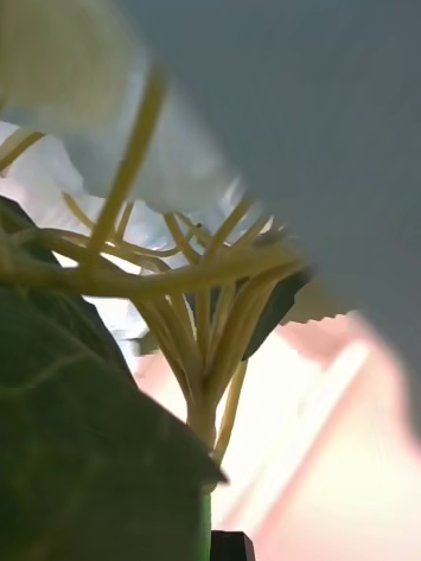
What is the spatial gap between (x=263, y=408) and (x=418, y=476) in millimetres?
115

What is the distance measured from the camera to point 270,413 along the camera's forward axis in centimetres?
32.5

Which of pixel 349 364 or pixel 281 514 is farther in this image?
pixel 349 364

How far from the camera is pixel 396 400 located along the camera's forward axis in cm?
33.2

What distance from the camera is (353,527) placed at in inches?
11.79

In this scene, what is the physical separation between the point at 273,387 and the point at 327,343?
0.174 feet

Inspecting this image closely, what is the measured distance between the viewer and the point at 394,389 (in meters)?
0.335

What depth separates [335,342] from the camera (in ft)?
1.133

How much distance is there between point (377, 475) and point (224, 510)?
108mm

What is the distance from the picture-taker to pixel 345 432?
32.3cm

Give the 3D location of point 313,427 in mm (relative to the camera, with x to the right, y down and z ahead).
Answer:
(72, 103, 320)

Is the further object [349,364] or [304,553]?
[349,364]

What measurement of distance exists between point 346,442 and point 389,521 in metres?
0.056

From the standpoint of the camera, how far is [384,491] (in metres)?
0.309

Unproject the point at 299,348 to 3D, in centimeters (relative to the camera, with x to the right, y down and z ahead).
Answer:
(6.6, 5.0, 34.3)

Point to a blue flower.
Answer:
[203, 325]

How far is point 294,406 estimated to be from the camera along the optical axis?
0.327m
